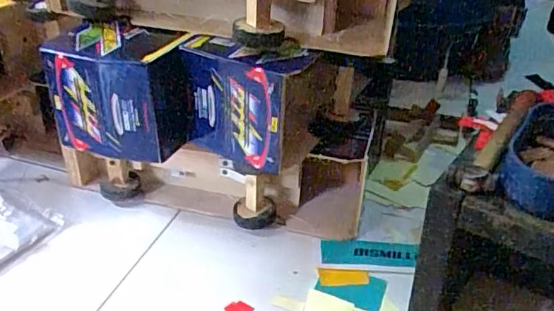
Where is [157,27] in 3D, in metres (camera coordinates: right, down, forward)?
(-0.154, -0.165, 0.671)

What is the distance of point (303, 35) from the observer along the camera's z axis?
2.101ft

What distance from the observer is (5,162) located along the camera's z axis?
878 mm

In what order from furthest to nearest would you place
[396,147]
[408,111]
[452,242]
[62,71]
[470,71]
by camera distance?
[470,71]
[408,111]
[396,147]
[62,71]
[452,242]

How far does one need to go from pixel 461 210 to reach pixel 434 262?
0.070 m

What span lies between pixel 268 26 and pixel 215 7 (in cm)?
9.0

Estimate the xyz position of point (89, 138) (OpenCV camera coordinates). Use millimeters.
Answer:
(-240, -21, 657)

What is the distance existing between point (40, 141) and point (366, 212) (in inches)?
23.52

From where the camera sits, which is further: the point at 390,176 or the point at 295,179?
the point at 390,176

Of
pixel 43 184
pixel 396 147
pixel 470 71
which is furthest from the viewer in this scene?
pixel 470 71

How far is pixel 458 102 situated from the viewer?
1081mm

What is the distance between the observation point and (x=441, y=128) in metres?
1.018

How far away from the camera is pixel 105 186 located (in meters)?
0.780

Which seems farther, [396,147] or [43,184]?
[396,147]

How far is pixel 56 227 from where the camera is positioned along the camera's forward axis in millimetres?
730

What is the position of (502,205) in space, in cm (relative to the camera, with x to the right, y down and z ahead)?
(20.5, 4.5, 47.7)

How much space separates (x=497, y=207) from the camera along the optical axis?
479 millimetres

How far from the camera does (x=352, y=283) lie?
667 millimetres

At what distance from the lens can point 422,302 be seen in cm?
57.4

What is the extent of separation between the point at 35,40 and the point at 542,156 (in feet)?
2.355

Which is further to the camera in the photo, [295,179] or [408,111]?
[408,111]

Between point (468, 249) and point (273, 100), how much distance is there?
258 millimetres

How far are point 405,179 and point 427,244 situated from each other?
1.160ft
